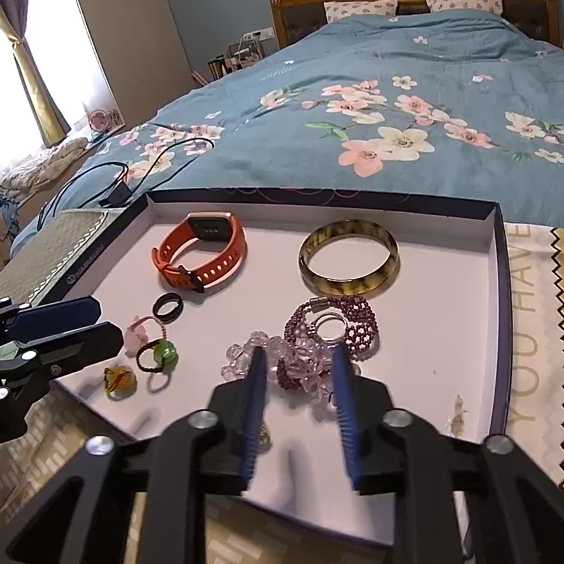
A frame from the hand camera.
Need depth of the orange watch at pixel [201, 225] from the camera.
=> 25.2 centimetres
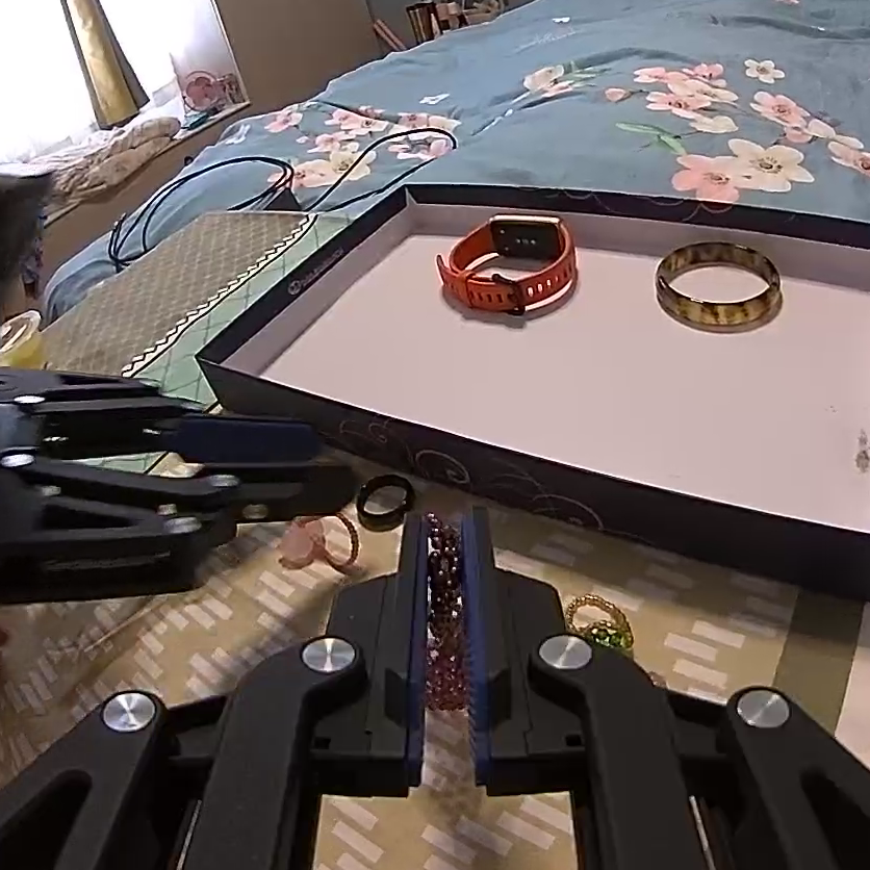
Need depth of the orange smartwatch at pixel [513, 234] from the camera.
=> 34.2 centimetres
